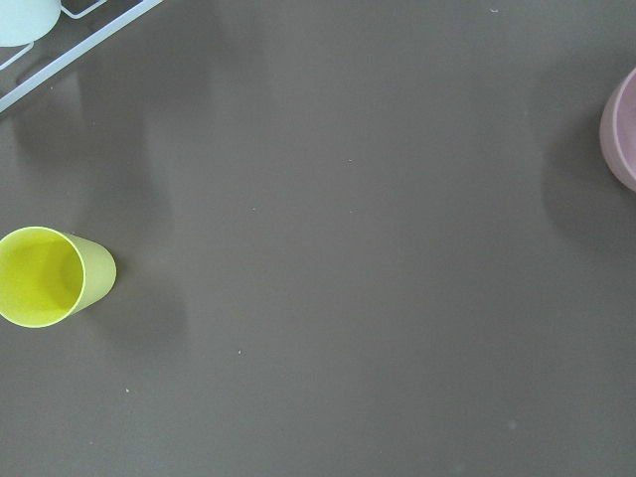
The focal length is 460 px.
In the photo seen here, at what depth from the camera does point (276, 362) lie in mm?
430

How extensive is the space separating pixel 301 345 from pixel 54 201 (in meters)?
0.268

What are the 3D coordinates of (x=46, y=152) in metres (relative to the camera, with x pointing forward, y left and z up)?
(0.431, 0.255, 0.083)

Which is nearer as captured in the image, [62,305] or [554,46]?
[62,305]

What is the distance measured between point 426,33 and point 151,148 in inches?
11.12

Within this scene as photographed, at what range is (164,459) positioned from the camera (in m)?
0.426

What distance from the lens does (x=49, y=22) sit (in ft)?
1.173

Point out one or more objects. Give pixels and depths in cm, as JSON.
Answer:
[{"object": "yellow cup", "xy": [51, 275], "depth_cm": 41.2}]

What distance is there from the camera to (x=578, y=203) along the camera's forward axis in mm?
439

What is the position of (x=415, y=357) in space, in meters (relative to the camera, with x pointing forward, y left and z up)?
(0.433, -0.092, -0.110)

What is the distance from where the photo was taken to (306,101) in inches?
17.17

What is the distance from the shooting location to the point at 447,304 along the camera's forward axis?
0.435 metres

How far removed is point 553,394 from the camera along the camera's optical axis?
43.5cm

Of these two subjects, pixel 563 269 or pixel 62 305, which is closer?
pixel 62 305

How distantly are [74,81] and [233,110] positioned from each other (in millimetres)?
152

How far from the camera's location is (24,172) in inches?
16.96

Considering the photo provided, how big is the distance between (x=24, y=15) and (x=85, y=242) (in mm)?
178
